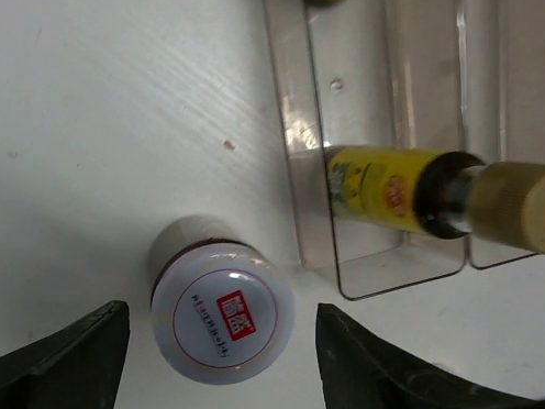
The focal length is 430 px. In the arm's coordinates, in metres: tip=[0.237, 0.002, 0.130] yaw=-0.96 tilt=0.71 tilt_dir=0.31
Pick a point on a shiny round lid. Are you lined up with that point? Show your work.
Shiny round lid: pixel (223, 309)
Going straight down, the gripper lands at: (207, 292)
Error right in the image: about 0.006 m
Error up in the image: about -0.008 m
Image right, in the arm's axes = (cos(yaw), sin(yaw)) = (cos(-0.96), sin(-0.96)) = (0.574, -0.819)
Image up, in the arm's axes = (-sin(yaw), cos(yaw)) = (0.819, 0.574)
Move = error right * image right + error up * image up = 0.006 * (0.574, -0.819) + (-0.008) * (0.819, 0.574) = (-0.003, -0.010) m
New position = tip + move = (0.237, 0.002) + (-0.003, -0.010) = (0.234, -0.008) m
Length of the move = sqrt((-0.003)^2 + (-0.010)^2) = 0.010 m
Lined up (within 0.02 m)? 0.010 < 0.02, so yes
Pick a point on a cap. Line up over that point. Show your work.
Cap: pixel (533, 207)
Going straight down, the gripper lands at: (207, 292)
Error right in the image: about 0.089 m
Error up in the image: about 0.038 m
Image right, in the arm's axes = (cos(yaw), sin(yaw)) = (cos(-0.96), sin(-0.96)) = (0.574, -0.819)
Image up, in the arm's axes = (-sin(yaw), cos(yaw)) = (0.819, 0.574)
Move = error right * image right + error up * image up = 0.089 * (0.574, -0.819) + 0.038 * (0.819, 0.574) = (0.082, -0.051) m
New position = tip + move = (0.237, 0.002) + (0.082, -0.051) = (0.319, -0.049) m
Length of the move = sqrt(0.082^2 + (-0.051)^2) = 0.097 m
Lined up before moving (within 0.02 m)? 0.097 >= 0.02, so no
